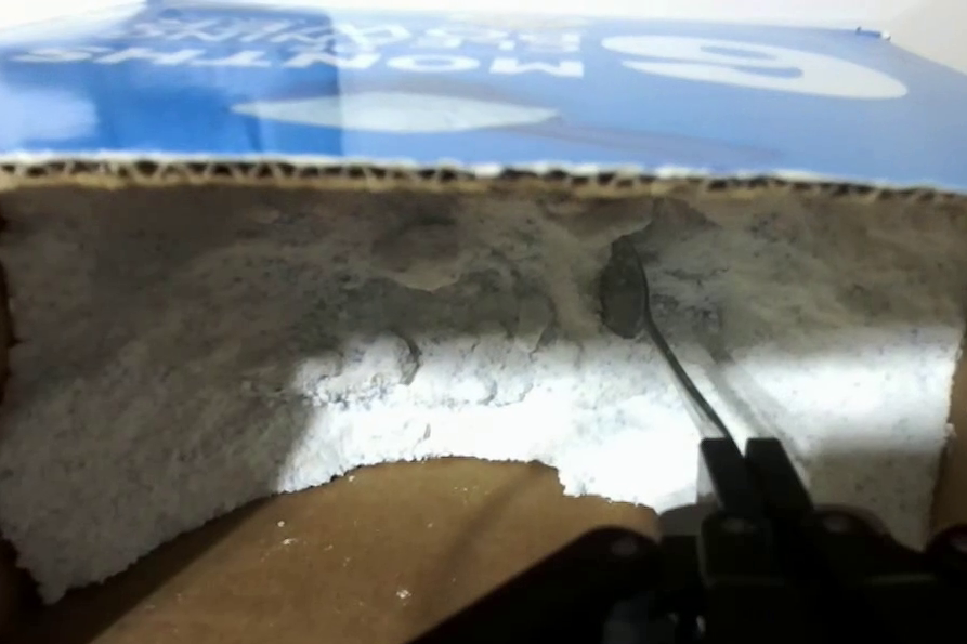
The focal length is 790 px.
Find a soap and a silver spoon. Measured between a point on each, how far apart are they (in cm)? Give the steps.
Soap: pixel (478, 373), depth: about 30.3 cm
Silver spoon: pixel (624, 292), depth: about 28.2 cm
Difference in the image plane: about 6.2 cm
Depth difference = 30.3 - 28.2 = 2.1 cm
Total distance = sqrt(difference in the image plane^2 + depth difference^2) = sqrt(6.2^2 + 2.1^2) = 6.5 cm
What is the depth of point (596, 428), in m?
0.305
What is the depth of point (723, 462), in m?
0.154
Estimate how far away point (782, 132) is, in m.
0.131
